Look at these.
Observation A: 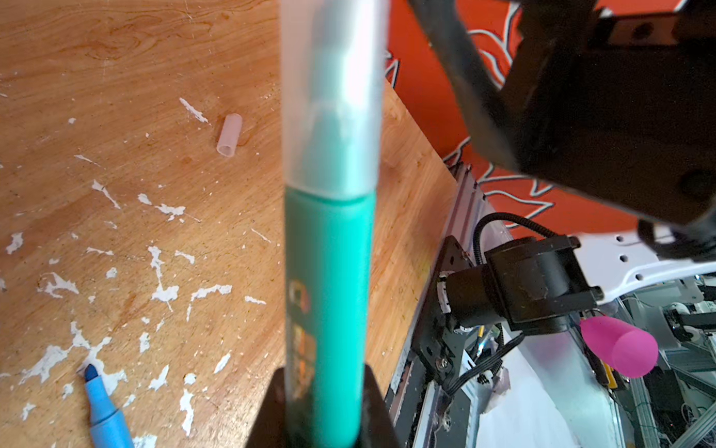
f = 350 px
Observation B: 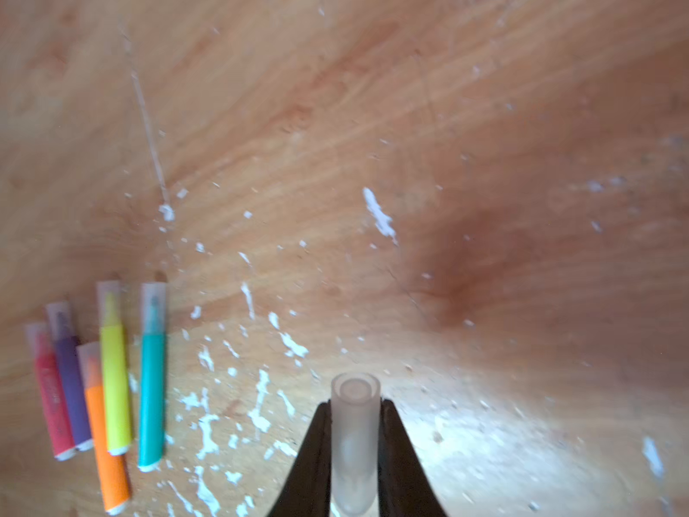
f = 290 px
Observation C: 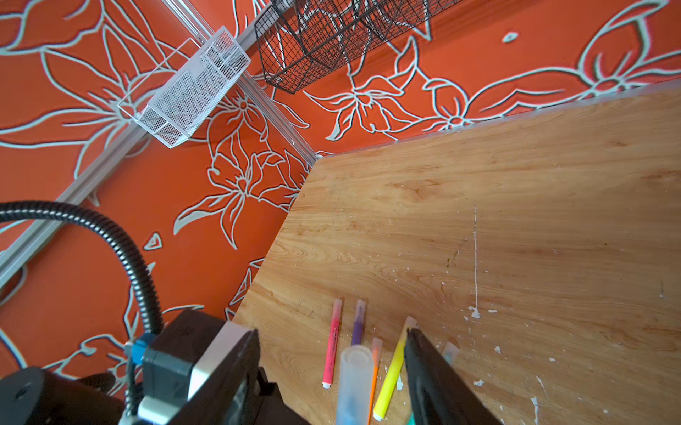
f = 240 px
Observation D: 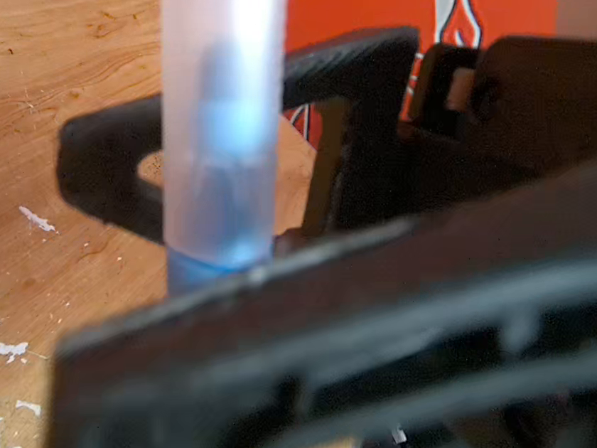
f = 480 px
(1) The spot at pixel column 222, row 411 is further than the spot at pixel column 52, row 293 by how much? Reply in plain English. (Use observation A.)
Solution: The distance from the camera to the spot at pixel column 222, row 411 exceeds that to the spot at pixel column 52, row 293 by 5.1 cm.
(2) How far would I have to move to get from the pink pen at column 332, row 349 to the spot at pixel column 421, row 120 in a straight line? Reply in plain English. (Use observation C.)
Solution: The real-world distance between the pink pen at column 332, row 349 and the spot at pixel column 421, row 120 is approximately 52.3 cm.
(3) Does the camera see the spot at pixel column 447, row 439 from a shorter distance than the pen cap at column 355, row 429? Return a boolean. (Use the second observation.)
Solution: false
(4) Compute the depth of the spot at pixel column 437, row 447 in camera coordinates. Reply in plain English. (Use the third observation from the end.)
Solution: The scene depth at the spot at pixel column 437, row 447 is 14.0 cm.
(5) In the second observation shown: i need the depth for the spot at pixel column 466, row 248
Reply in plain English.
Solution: The scene depth at the spot at pixel column 466, row 248 is 13.2 cm.
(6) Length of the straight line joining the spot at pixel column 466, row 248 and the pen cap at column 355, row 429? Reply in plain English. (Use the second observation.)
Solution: A string stretched from the spot at pixel column 466, row 248 to the pen cap at column 355, row 429 would measure 8.6 cm.
